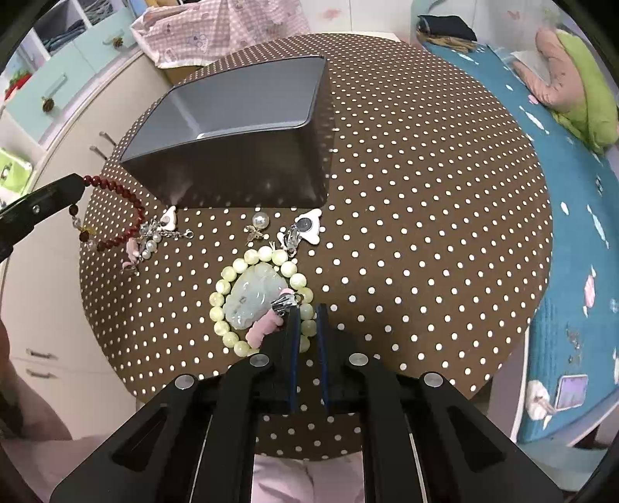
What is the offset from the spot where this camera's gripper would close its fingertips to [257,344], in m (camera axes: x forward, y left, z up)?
(0.000, 0.028, -0.013)

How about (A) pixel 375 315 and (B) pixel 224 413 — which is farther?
(A) pixel 375 315

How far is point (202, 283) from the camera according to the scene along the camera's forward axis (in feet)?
0.508

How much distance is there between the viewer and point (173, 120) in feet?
0.559

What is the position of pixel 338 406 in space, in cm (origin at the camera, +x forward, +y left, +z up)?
(6.5, -1.0, -4.7)

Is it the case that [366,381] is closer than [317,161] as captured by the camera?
Yes

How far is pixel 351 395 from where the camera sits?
0.065m

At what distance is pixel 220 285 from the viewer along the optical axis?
0.144 m

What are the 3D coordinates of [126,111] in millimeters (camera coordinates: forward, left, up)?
(610, 704, 577)

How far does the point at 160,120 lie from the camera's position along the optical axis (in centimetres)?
15.5

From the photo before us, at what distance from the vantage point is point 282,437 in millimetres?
111

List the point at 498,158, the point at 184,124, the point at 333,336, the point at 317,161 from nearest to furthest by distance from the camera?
the point at 333,336 < the point at 317,161 < the point at 498,158 < the point at 184,124

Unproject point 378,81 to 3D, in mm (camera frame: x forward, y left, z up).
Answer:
(208, -84, 199)

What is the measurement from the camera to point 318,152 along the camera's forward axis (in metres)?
0.121

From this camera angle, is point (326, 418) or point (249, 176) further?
point (249, 176)

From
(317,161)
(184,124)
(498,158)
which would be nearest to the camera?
(317,161)

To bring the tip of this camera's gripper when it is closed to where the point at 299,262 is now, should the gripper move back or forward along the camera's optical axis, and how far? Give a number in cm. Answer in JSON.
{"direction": "forward", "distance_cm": 1.9}

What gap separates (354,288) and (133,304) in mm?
175

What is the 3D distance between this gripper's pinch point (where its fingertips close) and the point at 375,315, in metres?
0.039

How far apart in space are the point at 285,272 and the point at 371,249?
5.4 centimetres

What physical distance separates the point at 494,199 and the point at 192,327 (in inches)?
9.50

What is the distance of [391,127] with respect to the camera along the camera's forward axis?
178mm

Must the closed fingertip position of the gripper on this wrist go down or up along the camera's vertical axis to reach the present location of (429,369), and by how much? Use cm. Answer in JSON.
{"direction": "down", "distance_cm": 2.7}

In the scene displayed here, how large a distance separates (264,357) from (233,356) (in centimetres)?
6.8

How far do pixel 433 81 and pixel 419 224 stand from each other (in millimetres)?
217

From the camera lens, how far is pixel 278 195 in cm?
15.1
